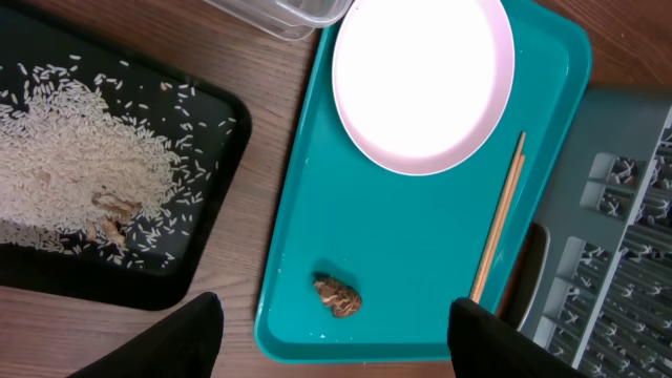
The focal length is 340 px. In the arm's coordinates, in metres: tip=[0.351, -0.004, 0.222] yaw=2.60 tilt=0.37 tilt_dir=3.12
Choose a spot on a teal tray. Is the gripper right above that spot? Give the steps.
Teal tray: pixel (383, 229)
Spot straight below the gripper: (254, 160)
Error right in the picture ≈ 0.132 m
Error up in the picture ≈ -0.082 m
Picture right, in the arm's axes = (cos(yaw), sin(yaw)) = (cos(2.60), sin(2.60)) = (-0.857, 0.516)
Picture up, in the arm's axes = (-sin(yaw), cos(yaw)) = (-0.516, -0.857)
Move = error right · picture right + error up · picture up = 0.132 · (-0.857, 0.516) + (-0.082) · (-0.516, -0.857) = (-0.071, 0.138) m
Goal = tip + move = (0.351, -0.004) + (-0.071, 0.138) = (0.280, 0.134) m
Distance to move = √((-0.071)² + 0.138²) = 0.155 m
Lined up (within 0.02 m)? 0.155 ≥ 0.02, so no
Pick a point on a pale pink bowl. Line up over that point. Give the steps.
Pale pink bowl: pixel (423, 71)
Spot straight below the gripper: (254, 160)
Error right in the picture ≈ 0.161 m
Error up in the picture ≈ 0.079 m
Picture right, in the arm's axes = (cos(yaw), sin(yaw)) = (cos(2.60), sin(2.60)) = (-0.857, 0.516)
Picture up, in the arm's axes = (-sin(yaw), cos(yaw)) = (-0.516, -0.857)
Move = error right · picture right + error up · picture up = 0.161 · (-0.857, 0.516) + 0.079 · (-0.516, -0.857) = (-0.179, 0.015) m
Goal = tip + move = (0.351, -0.004) + (-0.179, 0.015) = (0.172, 0.011) m
Distance to move = √((-0.179)² + 0.015²) = 0.180 m
Already lined up (within 0.02 m)? 0.180 ≥ 0.02, so no
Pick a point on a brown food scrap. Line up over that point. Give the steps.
Brown food scrap: pixel (339, 297)
Spot straight below the gripper: (254, 160)
Error right in the picture ≈ 0.075 m
Error up in the picture ≈ -0.138 m
Picture right, in the arm's axes = (cos(yaw), sin(yaw)) = (cos(2.60), sin(2.60)) = (-0.857, 0.516)
Picture up, in the arm's axes = (-sin(yaw), cos(yaw)) = (-0.516, -0.857)
Move = error right · picture right + error up · picture up = 0.075 · (-0.857, 0.516) + (-0.138) · (-0.516, -0.857) = (0.007, 0.157) m
Goal = tip + move = (0.351, -0.004) + (0.007, 0.157) = (0.358, 0.153) m
Distance to move = √(0.007² + 0.157²) = 0.157 m
Already lined up (within 0.02 m)? 0.157 ≥ 0.02, so no
